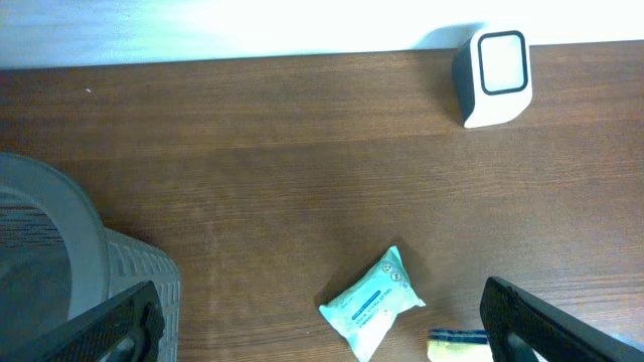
**Question:** Would a 20 in advance of the TCP along its approach vector fall short of the teal packet?
**Answer:** No

**Question:** If the gripper were to line up with the teal packet, would it shift left or right? Answer in a sentence.
**Answer:** I'm going with right.

**Question:** Would you say the end effector should go up or down, in its camera view, to point directly at the teal packet? Answer in a sentence.
**Answer:** The answer is down.

